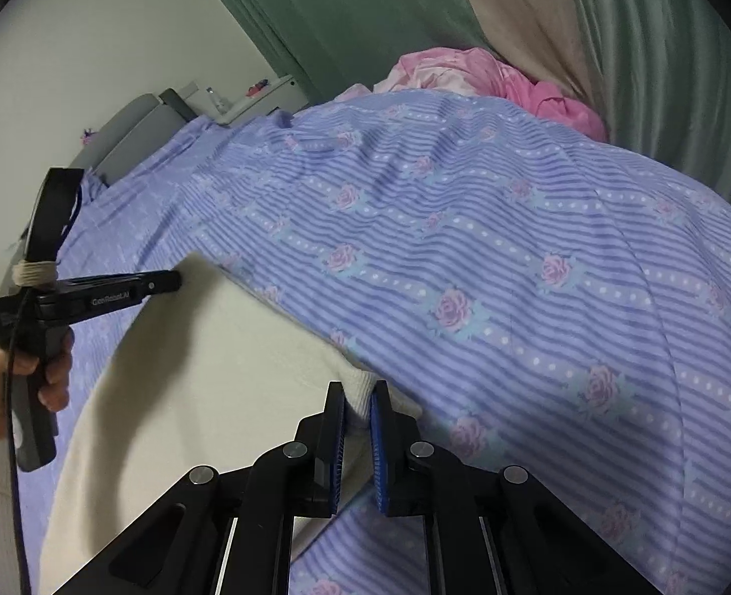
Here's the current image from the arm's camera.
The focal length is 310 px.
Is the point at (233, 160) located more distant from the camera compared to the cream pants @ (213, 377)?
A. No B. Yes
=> B
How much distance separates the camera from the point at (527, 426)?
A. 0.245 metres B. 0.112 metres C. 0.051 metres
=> B
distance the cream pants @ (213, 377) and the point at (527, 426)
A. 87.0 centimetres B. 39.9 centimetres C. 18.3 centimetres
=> C
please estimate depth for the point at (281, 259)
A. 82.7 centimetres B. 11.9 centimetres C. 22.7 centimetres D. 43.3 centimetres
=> C
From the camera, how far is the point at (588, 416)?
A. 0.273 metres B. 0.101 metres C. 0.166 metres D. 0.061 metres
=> B
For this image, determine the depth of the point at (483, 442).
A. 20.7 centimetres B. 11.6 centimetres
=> B
